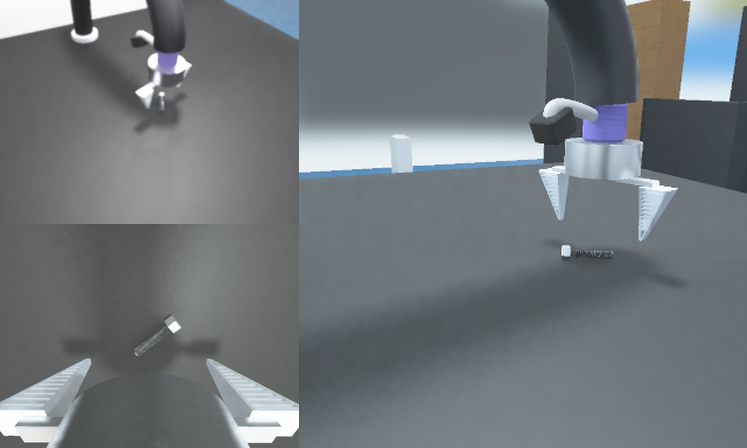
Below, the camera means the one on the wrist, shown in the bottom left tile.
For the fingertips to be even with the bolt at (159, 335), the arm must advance 1in.
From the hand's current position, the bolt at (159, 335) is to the right.
